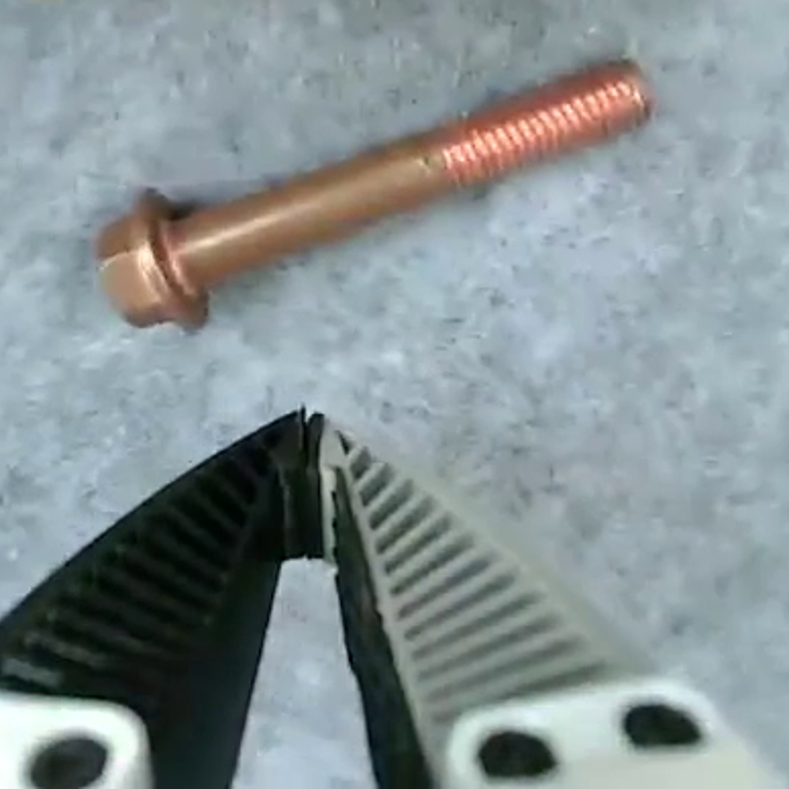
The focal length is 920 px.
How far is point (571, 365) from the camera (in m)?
0.14
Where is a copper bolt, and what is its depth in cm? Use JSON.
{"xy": [367, 192], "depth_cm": 12.3}
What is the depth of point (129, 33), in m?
0.12
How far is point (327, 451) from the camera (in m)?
0.12
